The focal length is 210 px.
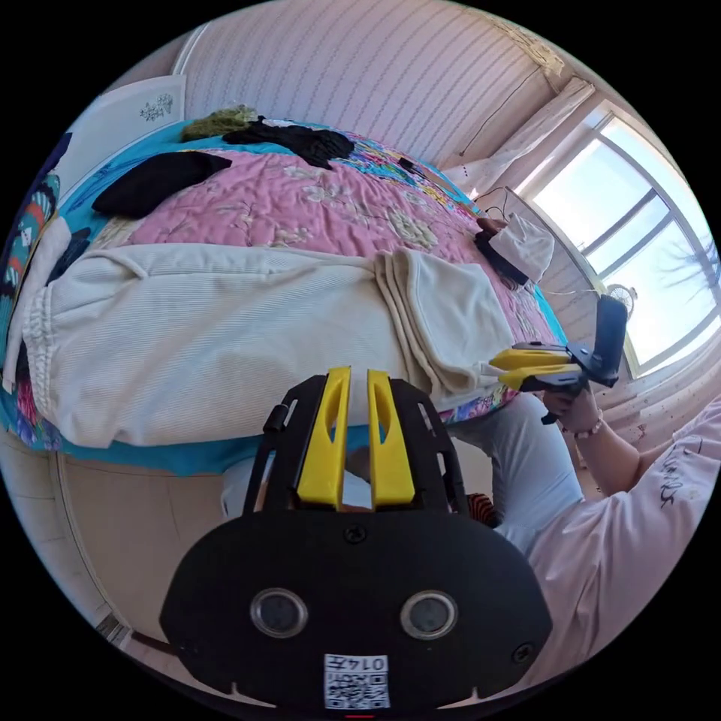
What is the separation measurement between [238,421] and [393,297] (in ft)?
0.94

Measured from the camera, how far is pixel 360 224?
49.5 centimetres

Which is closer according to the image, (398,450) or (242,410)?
(398,450)

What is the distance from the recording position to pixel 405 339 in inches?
12.45

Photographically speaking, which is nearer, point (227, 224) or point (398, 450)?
point (398, 450)

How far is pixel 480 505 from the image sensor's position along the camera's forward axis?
39.4 centimetres

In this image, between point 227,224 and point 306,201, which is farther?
point 306,201

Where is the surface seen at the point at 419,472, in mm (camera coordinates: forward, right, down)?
(67, 19, 36)

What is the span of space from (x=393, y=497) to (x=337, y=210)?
63.1 centimetres

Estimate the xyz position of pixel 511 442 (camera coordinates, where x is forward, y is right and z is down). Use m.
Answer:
(0.491, 0.418, 0.208)

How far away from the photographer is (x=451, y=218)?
2.686 ft

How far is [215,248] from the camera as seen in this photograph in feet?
0.70

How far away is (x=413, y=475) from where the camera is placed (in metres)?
0.07

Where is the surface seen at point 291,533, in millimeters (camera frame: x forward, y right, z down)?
(45, -20, 44)

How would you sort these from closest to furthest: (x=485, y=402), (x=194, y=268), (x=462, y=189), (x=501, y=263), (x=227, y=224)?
(x=194, y=268)
(x=227, y=224)
(x=485, y=402)
(x=501, y=263)
(x=462, y=189)

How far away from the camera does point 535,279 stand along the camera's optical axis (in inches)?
26.69

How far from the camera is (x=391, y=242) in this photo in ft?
1.67

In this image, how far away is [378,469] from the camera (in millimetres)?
68

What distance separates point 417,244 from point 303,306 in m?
0.48

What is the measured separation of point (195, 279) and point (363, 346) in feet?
0.77

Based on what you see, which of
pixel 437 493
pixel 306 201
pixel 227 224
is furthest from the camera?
pixel 306 201

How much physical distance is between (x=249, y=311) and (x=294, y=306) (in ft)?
0.19

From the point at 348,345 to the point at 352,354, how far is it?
0.048 ft
